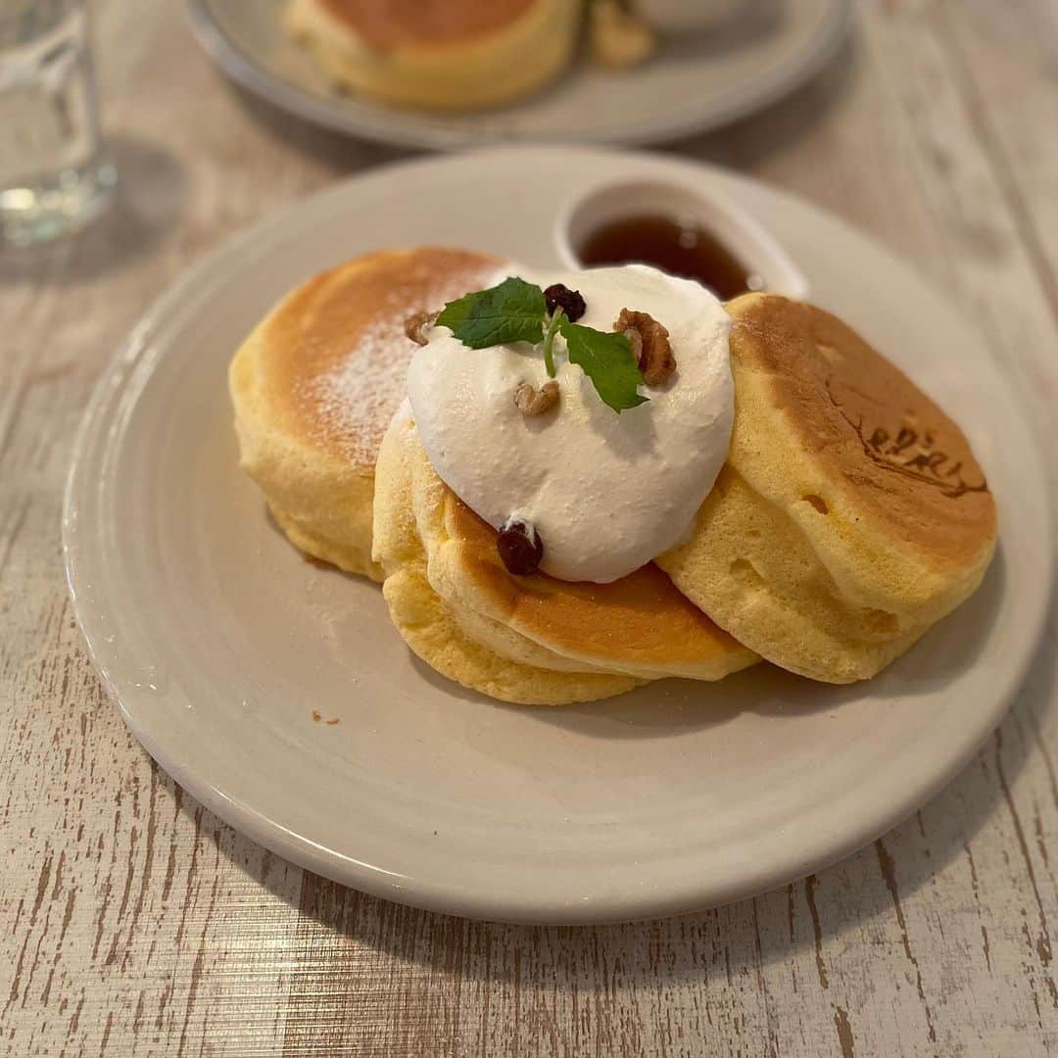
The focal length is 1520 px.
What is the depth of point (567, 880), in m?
0.36
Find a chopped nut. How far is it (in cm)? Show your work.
Position in the image: (648, 345)
Edge pixels: (629, 309), (665, 378)
Size in pixels = √((665 − 629)² + (378 − 309)²) = 78 px
True size ≈ 1.9 cm
Distance = focal length × true size ÷ size in pixels = 1520 × 1.9 ÷ 78 = 37.0 cm
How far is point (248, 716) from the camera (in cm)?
38.7
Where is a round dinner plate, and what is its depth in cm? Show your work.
Position in the image: (456, 747)
Edge pixels: (64, 532), (1012, 696)
Size in pixels = √((1012 − 64)² + (696 − 532)²) = 962 px
True size ≈ 25.3 cm
Distance = focal length × true size ÷ size in pixels = 1520 × 25.3 ÷ 962 = 40.0 cm
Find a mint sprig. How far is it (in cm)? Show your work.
Position in the image: (537, 329)
Edge pixels: (450, 302), (643, 380)
Size in pixels = √((643 − 450)² + (380 − 302)²) = 208 px
True size ≈ 5.2 cm
Distance = focal length × true size ÷ size in pixels = 1520 × 5.2 ÷ 208 = 38.0 cm
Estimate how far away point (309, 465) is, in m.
0.41
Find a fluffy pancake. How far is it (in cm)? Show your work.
Position in the image: (537, 601)
Edge pixels: (374, 505), (721, 677)
Size in pixels = √((721 − 374)² + (677 − 505)²) = 387 px
True size ≈ 9.7 cm
Distance = focal length × true size ÷ size in pixels = 1520 × 9.7 ÷ 387 = 38.1 cm
